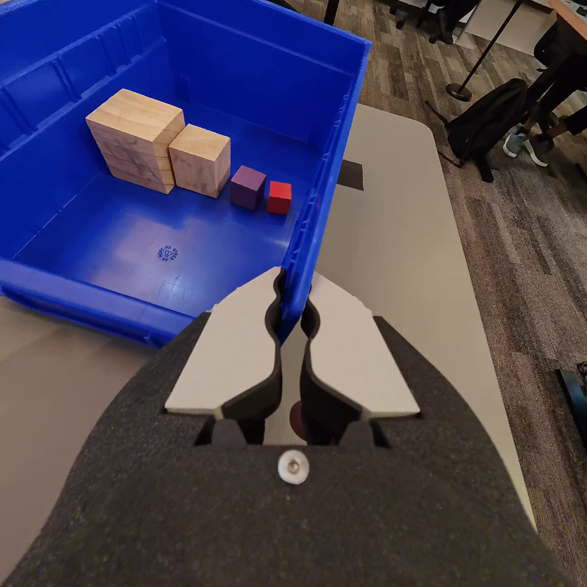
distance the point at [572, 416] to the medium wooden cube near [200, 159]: 1.604 meters
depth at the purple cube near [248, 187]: 0.220 meters
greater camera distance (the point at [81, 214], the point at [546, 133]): The point at [546, 133]
